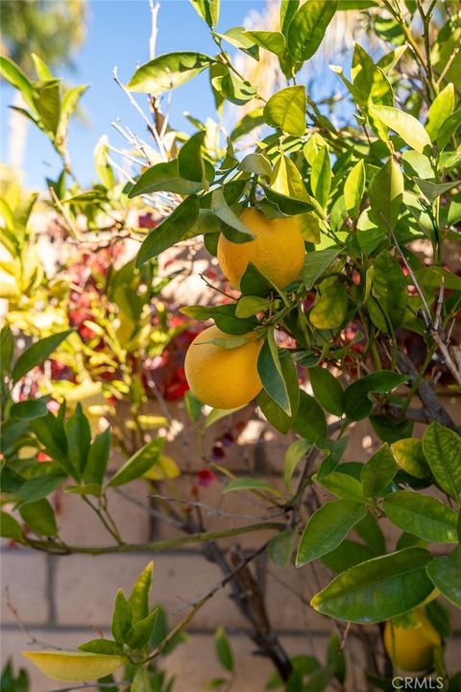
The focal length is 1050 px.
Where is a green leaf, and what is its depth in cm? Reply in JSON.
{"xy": [377, 588], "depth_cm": 86.5}
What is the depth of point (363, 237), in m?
0.967
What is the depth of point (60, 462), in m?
1.183
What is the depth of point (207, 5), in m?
0.962
